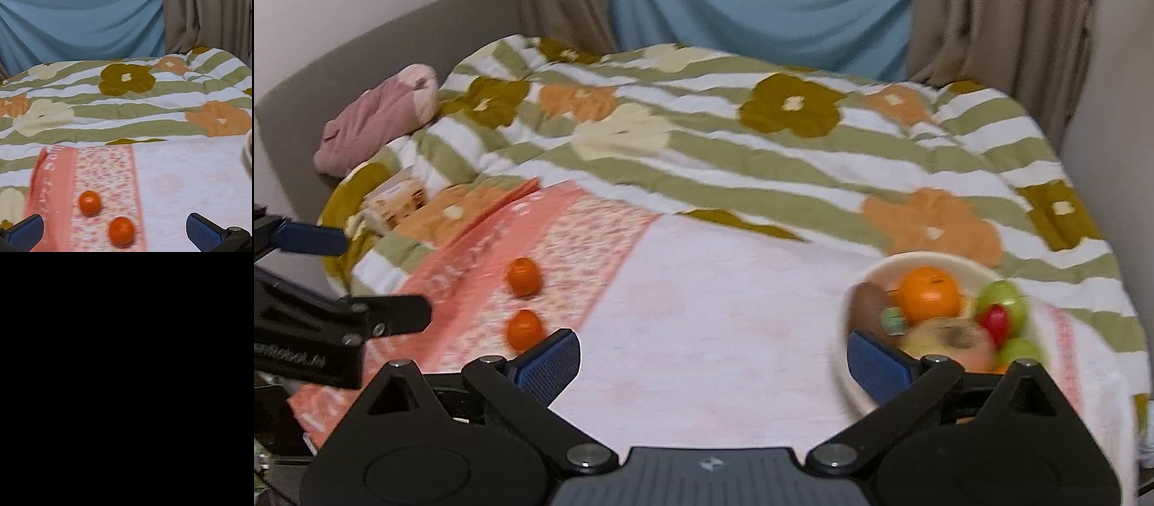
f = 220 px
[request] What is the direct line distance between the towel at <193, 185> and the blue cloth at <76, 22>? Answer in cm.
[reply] about 136.6cm
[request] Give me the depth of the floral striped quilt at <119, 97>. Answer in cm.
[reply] about 95.6cm
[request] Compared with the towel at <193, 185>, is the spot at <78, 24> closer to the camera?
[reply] nope
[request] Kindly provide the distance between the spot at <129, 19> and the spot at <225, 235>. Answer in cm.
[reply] about 154.6cm
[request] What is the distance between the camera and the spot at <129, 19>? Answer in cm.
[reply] about 142.0cm
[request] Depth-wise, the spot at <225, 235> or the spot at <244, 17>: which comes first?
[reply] the spot at <225, 235>
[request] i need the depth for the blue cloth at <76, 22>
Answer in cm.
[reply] about 137.5cm
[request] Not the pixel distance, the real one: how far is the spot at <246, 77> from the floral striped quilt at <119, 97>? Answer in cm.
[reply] about 70.0cm
